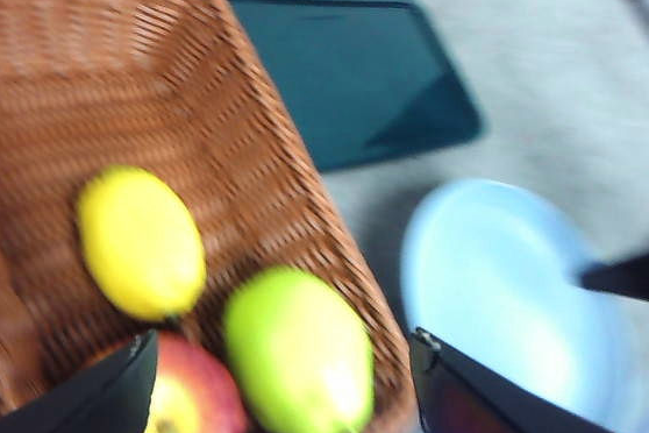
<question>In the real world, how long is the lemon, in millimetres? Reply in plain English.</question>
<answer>The physical length of the lemon comes to roughly 78 millimetres.</answer>
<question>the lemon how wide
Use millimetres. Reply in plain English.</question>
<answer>The real-world width of the lemon is close to 55 millimetres.</answer>
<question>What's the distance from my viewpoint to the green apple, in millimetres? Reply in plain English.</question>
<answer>The green apple appears at a camera distance of 238 millimetres.</answer>
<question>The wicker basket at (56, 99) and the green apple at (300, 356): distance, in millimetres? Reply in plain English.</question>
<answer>The direct distance between the wicker basket and the green apple works out to 206 millimetres.</answer>
